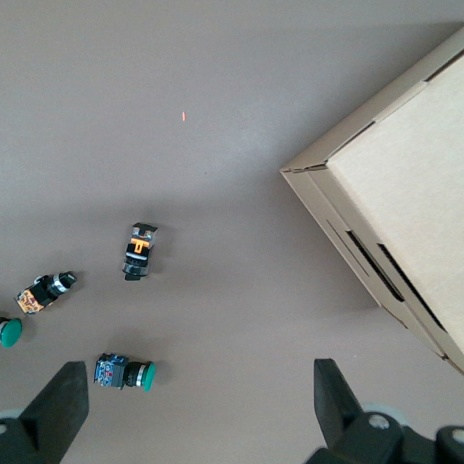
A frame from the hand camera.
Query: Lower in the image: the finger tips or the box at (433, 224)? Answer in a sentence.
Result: The finger tips are lower in the image.
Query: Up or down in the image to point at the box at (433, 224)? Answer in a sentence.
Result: To point right at the box at (433, 224), the image-frame shift for the gripper is up.
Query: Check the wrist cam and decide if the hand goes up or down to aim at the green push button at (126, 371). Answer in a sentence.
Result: In the camera picture, the jaws need to travel toward the green push button at (126, 371) by going down.
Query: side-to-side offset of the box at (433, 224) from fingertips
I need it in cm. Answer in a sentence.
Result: Measured left/right from the fingertips, the box at (433, 224) sits 16.2 centimetres right.
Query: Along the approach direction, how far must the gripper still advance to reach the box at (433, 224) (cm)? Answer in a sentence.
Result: The approach-axis offset between the TCP and the box at (433, 224) is 11.9 centimetres.
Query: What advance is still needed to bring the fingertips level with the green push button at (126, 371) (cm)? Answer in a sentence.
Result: Along where the gripper points, the separation between its tips and the green push button at (126, 371) is 35.4 centimetres.
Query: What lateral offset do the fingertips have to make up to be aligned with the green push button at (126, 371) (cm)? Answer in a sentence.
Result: Seen from the wrist camera, the green push button at (126, 371) is offset from the fingertips by 12.5 centimetres left.
